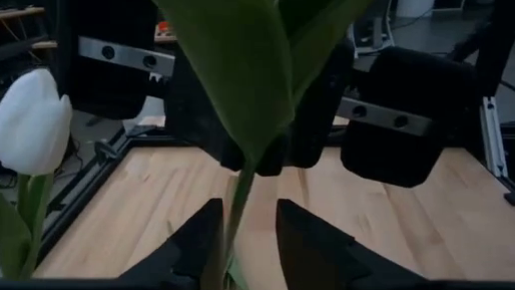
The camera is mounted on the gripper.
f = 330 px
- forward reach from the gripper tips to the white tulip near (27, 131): 0.040 m
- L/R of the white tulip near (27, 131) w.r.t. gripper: Left
